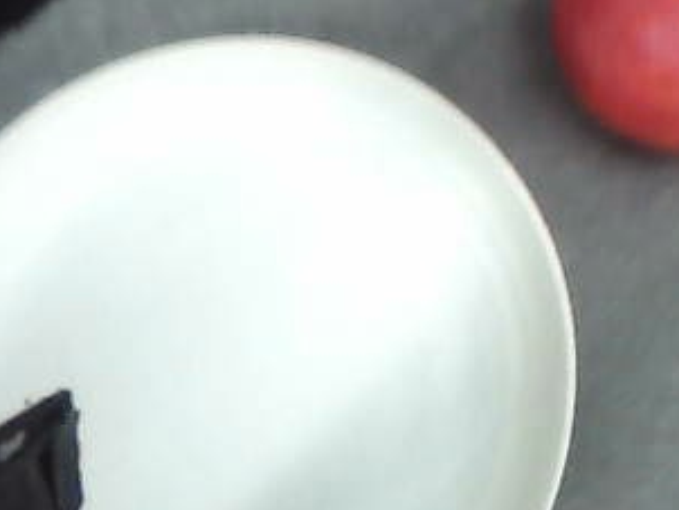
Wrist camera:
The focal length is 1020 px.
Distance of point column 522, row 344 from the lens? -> 30 cm.
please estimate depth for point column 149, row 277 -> 34 cm, roughly.
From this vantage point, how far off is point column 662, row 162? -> The camera is 32 cm from point column 662, row 162.
